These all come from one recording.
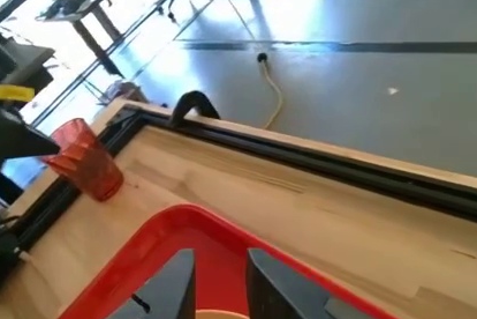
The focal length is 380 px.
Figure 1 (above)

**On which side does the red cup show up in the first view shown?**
Left

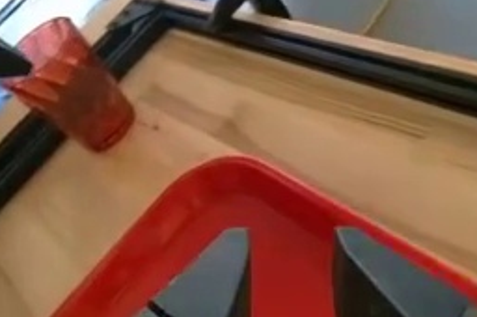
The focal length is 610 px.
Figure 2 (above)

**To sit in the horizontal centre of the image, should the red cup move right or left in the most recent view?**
Right

